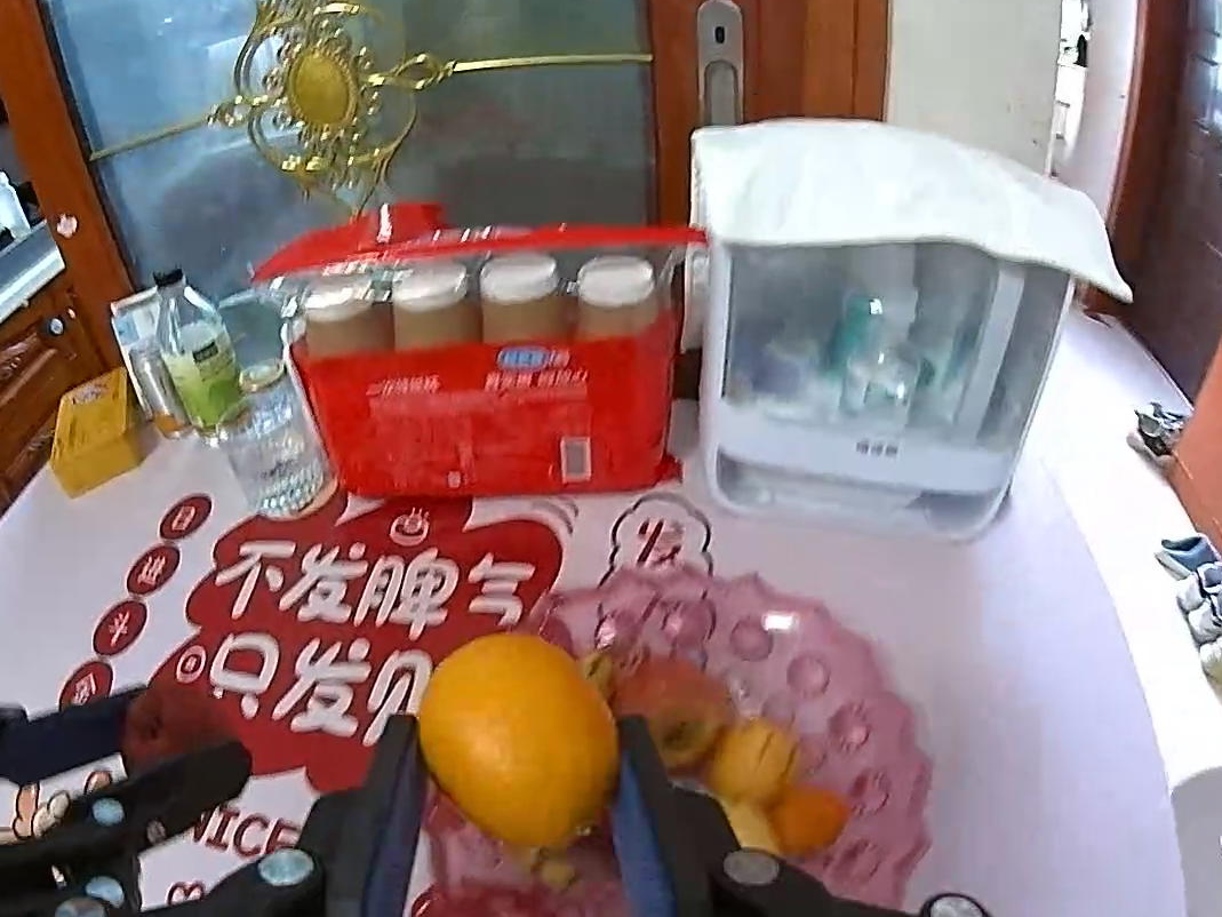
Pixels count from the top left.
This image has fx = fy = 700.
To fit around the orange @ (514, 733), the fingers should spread 36 millimeters.
